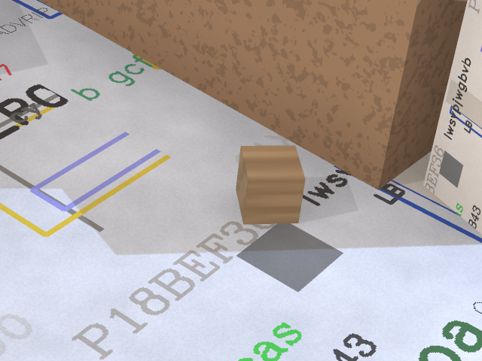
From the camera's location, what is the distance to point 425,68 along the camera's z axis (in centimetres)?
40.2

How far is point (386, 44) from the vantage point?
38.9 cm

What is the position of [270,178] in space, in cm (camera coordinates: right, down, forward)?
(1.0, -0.1, 38.7)

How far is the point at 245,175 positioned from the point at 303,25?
0.203ft

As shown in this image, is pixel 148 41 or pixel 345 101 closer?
pixel 345 101

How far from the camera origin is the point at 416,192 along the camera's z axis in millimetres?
422

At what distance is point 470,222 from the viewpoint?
0.41 meters

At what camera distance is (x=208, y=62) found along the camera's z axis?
1.487ft

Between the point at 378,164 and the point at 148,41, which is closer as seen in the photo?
the point at 378,164

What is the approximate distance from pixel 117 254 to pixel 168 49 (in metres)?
0.12

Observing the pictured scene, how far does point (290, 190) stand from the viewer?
15.40 inches

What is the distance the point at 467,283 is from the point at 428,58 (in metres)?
0.08

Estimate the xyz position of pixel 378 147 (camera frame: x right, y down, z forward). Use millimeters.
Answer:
(50, -12, 412)

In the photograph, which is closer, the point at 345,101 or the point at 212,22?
the point at 345,101

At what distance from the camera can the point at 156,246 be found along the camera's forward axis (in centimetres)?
38.4

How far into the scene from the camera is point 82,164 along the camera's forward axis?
417mm

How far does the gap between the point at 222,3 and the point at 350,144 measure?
74mm
